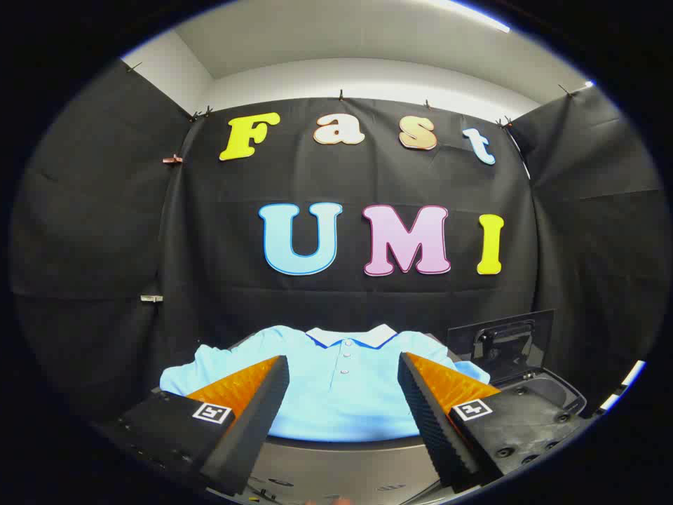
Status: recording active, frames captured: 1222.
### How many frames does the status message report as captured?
1222 frames

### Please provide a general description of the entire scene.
A wide-angle camera looks past two gripper fingers towards a collared, short-sleeved shirt laid out on a surface. Behind it hangs a dark cloth backdrop decorated with large colourful letters, and a dark device with a raised panel stands to the right.

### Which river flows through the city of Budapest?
The Danube flows through Budapest.

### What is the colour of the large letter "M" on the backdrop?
Pink

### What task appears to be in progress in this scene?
Handling a garment, possibly folding it

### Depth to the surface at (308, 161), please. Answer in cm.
90

